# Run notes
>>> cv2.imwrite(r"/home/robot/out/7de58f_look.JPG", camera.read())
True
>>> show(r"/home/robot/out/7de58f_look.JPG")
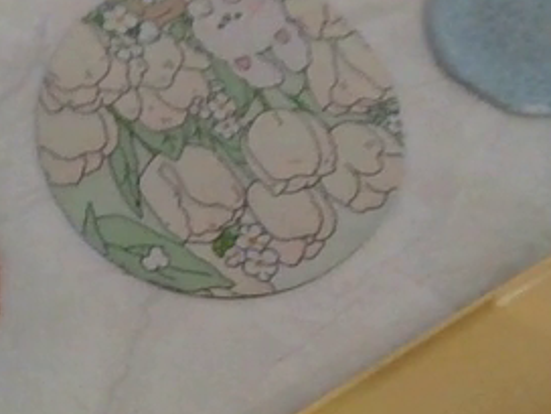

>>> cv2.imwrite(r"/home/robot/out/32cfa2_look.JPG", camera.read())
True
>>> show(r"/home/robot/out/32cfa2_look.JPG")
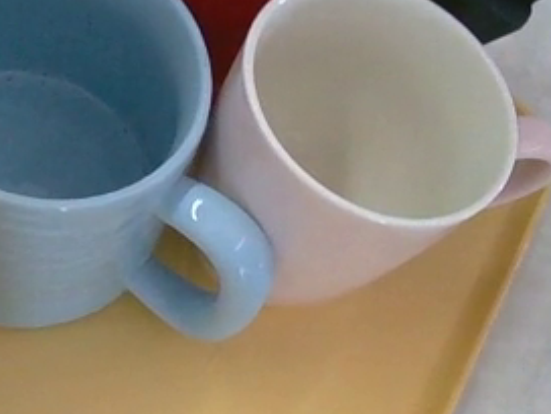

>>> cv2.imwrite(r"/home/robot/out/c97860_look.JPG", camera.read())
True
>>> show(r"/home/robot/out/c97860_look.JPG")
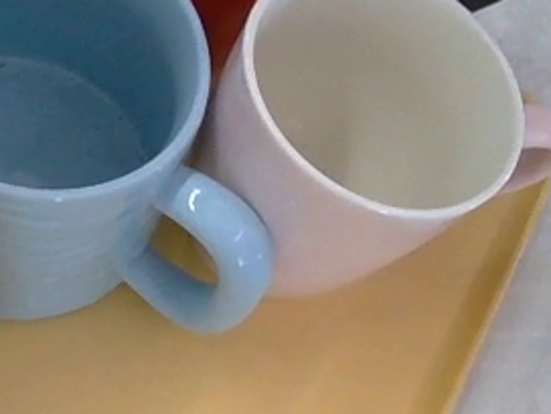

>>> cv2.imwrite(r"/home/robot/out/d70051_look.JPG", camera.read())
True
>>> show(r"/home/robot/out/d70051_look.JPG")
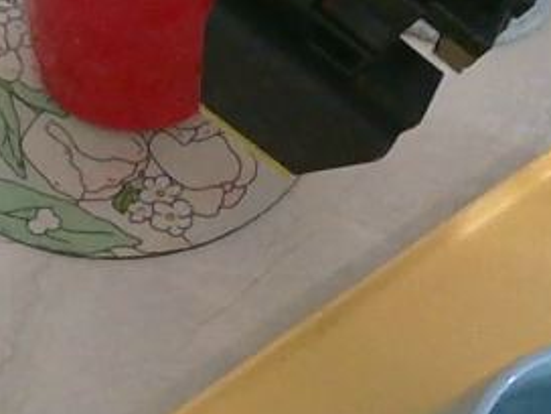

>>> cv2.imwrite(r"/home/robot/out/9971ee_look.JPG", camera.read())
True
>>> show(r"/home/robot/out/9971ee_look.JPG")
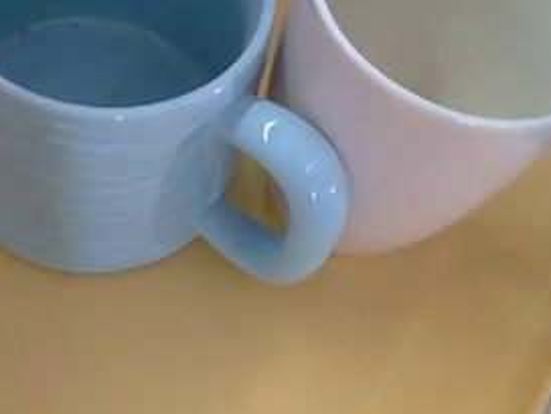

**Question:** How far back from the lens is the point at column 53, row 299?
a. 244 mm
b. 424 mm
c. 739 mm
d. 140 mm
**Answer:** a.

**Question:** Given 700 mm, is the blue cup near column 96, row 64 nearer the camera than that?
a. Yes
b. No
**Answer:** a.

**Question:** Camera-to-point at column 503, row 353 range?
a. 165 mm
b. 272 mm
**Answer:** b.

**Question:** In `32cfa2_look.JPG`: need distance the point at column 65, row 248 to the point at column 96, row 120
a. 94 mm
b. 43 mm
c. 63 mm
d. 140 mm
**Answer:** a.

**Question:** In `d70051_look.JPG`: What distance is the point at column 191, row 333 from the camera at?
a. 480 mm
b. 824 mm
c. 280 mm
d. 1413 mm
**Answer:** c.

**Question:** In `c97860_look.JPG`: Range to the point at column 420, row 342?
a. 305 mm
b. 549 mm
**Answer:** a.

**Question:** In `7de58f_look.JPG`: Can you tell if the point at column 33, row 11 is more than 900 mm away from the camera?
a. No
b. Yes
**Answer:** a.

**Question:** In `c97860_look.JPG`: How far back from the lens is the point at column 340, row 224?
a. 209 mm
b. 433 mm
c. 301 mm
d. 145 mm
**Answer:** a.

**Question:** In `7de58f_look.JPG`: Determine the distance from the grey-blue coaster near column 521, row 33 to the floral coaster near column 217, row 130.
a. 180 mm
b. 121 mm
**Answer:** a.

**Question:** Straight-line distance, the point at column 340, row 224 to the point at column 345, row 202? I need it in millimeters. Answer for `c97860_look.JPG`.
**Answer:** 10 mm

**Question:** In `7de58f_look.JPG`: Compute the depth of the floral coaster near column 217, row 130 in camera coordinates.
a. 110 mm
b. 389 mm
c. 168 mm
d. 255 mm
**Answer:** b.

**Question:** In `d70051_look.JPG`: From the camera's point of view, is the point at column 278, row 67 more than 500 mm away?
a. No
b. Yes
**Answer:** a.

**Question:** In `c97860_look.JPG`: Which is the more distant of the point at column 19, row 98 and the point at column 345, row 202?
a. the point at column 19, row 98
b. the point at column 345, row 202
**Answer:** a.

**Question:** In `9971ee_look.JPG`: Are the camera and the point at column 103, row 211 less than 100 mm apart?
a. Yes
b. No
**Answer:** b.

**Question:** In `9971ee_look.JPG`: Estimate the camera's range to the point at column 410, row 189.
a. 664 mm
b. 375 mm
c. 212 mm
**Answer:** c.

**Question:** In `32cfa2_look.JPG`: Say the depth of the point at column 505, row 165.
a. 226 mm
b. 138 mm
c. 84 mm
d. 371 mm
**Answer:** a.

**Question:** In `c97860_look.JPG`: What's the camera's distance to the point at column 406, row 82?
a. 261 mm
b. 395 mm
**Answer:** a.

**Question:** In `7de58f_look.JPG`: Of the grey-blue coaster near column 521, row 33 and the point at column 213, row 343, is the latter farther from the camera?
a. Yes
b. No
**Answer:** b.

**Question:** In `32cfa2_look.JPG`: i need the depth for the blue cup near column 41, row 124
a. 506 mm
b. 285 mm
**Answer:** b.

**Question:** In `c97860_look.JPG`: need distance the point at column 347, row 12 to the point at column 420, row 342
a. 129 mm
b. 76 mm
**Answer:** a.

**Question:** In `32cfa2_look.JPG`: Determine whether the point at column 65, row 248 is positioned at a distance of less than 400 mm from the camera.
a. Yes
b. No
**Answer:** a.

